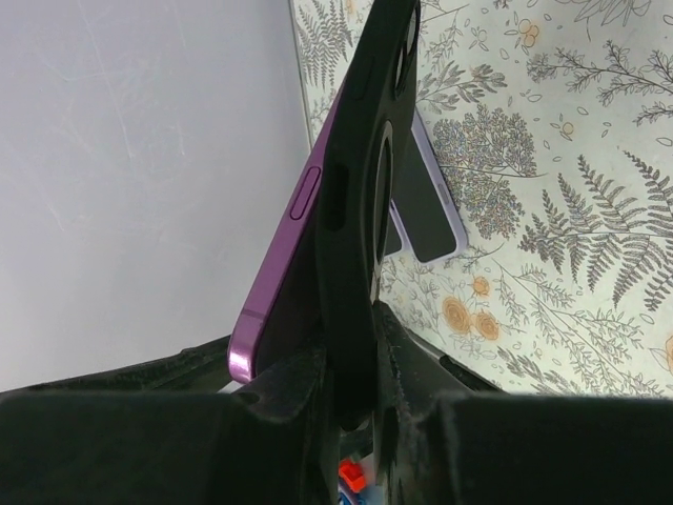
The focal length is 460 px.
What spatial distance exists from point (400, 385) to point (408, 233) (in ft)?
1.244

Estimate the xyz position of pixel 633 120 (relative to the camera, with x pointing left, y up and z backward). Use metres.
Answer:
(-0.167, 0.074, -0.245)

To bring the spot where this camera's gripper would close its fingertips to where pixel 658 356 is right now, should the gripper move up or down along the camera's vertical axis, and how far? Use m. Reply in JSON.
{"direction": "down", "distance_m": 0.045}

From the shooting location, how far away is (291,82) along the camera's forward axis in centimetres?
67.0

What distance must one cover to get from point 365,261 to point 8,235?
0.600m

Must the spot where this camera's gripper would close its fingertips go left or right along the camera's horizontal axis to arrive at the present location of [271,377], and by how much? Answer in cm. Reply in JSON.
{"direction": "left", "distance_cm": 1.9}

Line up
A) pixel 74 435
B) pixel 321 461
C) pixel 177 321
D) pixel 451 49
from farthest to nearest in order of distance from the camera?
pixel 177 321
pixel 451 49
pixel 321 461
pixel 74 435

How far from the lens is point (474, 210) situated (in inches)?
14.90

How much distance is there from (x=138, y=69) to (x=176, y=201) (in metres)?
0.171

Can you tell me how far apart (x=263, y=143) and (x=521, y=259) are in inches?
17.60

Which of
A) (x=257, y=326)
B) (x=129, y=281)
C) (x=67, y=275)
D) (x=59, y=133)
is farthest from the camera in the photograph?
(x=129, y=281)

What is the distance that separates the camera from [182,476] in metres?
0.031

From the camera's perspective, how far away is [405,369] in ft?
0.288

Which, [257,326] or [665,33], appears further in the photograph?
[665,33]

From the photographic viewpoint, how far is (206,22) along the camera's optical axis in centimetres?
59.7

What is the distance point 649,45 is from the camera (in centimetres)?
22.8

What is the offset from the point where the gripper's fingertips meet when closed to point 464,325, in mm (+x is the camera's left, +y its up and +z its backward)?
(-118, -51, -288)

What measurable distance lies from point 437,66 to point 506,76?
0.231 feet

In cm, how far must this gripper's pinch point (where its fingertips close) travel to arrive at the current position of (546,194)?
22.2

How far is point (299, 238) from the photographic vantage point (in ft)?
0.408

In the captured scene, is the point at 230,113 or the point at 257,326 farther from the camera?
the point at 230,113

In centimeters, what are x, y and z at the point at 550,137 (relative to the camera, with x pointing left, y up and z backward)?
(-14.2, 7.6, -29.4)

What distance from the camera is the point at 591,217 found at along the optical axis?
28.5 centimetres

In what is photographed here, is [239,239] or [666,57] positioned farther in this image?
[239,239]

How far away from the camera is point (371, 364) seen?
10.5 cm

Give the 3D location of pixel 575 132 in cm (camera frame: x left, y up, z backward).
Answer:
(-15.1, 7.6, -27.8)

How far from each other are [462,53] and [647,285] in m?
0.209
